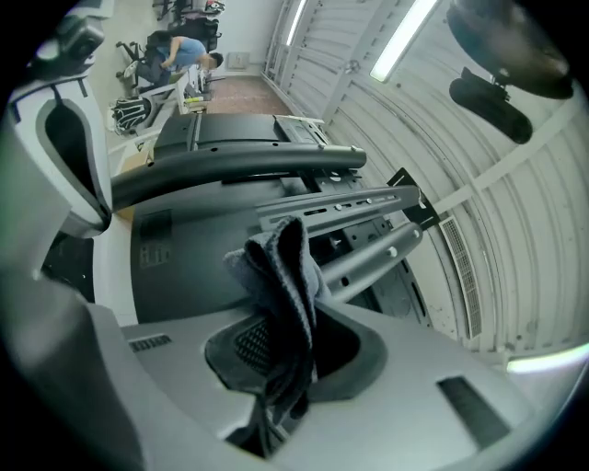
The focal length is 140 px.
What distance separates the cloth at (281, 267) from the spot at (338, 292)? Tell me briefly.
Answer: Taking depth into account, the cloth at (281, 267) and the spot at (338, 292) are 0.084 metres apart.
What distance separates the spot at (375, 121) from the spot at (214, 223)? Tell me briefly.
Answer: Taking depth into account, the spot at (375, 121) and the spot at (214, 223) are 2.145 metres apart.
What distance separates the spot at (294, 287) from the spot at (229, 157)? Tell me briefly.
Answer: Taking depth into account, the spot at (294, 287) and the spot at (229, 157) are 0.183 metres apart.
